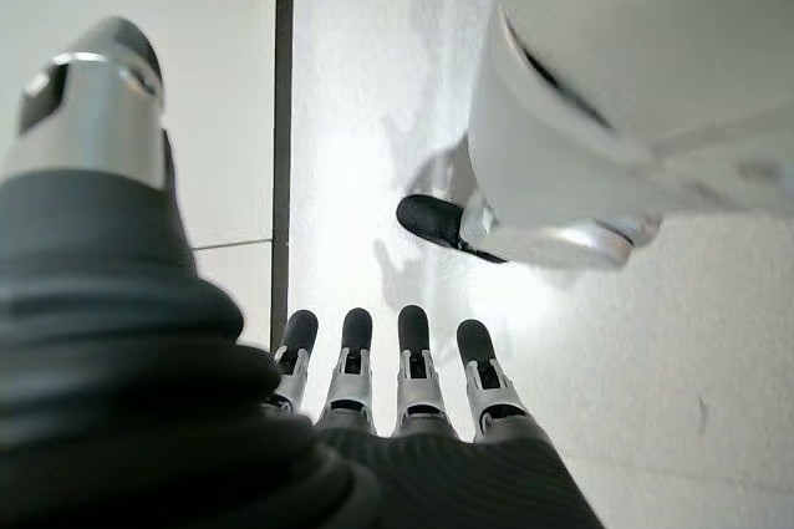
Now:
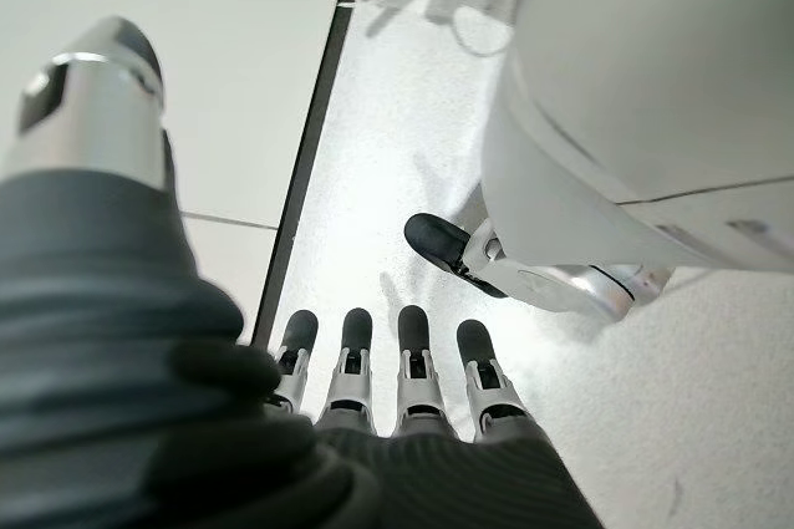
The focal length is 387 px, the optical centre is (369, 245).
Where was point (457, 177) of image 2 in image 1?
[439, 149]
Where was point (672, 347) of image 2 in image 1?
[677, 276]
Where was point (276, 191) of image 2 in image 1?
[259, 202]
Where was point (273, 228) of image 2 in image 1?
[267, 240]
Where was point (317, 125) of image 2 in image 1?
[286, 123]
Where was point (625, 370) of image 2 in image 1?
[635, 307]
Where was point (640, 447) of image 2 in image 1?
[661, 376]
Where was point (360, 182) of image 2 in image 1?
[341, 174]
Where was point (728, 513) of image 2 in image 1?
[754, 420]
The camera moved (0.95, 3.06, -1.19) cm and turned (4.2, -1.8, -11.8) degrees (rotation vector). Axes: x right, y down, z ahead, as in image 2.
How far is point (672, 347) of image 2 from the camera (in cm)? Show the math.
In image 1: (677, 276)
Lens distortion: too large to triangulate
Depth ≈ 53.1 cm
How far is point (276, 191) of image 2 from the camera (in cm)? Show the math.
In image 1: (259, 202)
Lens distortion: small
With the camera's turn undone = (259, 202) rotated by (-4.2, 1.8, 11.8) degrees = (281, 211)
Parallax in y = 211 - 191 = 20 px
Pixels from centre = 211 - 245 = -34 px
Depth = (focal length · move down - pixels from centre · move ahead) / parallax = (387 · 3.06 - (-34) · (-1.19)) / 20 = (1184.22 - 40.46) / 20 = 1143.76 / 20 = 57.2 cm
